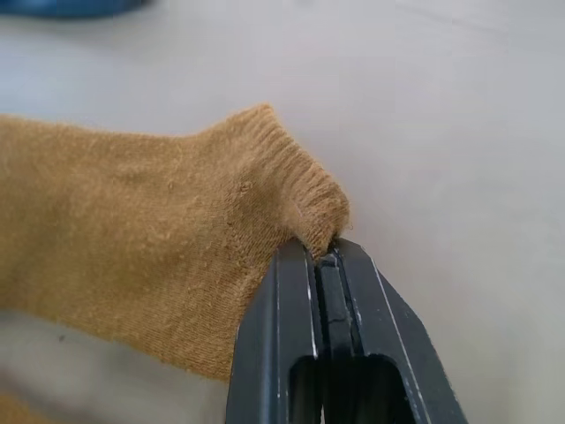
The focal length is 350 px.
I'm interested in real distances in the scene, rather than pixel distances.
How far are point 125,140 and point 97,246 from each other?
0.039 metres

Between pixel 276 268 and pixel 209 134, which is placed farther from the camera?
pixel 209 134

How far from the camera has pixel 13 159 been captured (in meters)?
0.111

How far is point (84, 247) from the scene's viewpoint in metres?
0.103

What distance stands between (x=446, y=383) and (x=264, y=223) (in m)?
0.059

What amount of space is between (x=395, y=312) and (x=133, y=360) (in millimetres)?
72

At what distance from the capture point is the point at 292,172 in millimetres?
98

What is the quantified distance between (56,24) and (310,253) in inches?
8.54

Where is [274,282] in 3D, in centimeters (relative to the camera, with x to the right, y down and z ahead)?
(-0.1, 1.4, 6.9)

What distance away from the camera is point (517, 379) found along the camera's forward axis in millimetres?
105

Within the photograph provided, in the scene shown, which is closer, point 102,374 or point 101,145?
point 102,374

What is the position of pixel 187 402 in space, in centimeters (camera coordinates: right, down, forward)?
(-2.3, 4.9, 8.9)

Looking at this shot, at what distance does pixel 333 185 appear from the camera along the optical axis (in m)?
0.093

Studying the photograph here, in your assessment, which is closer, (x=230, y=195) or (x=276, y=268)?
(x=276, y=268)

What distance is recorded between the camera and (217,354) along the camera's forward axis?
89mm

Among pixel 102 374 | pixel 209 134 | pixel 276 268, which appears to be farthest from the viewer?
pixel 209 134

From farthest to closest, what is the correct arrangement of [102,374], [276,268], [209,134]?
[209,134]
[102,374]
[276,268]

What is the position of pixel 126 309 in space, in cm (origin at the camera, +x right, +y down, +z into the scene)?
(-4.3, 2.8, 9.8)

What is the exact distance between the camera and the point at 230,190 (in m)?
0.103

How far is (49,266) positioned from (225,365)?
0.062 meters

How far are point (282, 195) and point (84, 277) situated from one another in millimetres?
64

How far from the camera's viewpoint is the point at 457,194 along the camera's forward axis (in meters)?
0.144

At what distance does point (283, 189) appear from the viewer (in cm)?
9.7
